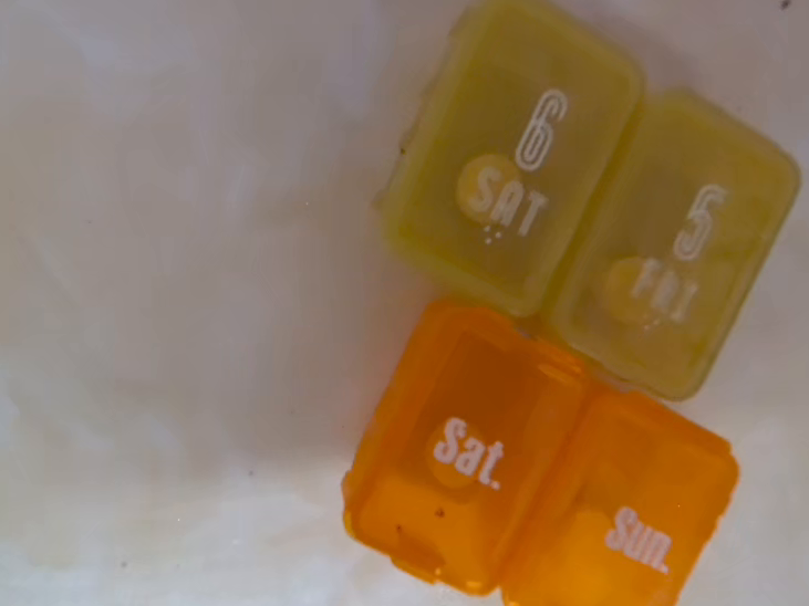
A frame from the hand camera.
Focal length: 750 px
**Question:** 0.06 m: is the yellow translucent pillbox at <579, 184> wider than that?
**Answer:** No

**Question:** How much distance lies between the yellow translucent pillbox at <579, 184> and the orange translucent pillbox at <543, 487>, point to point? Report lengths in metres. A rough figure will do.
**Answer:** Approx. 0.05 m

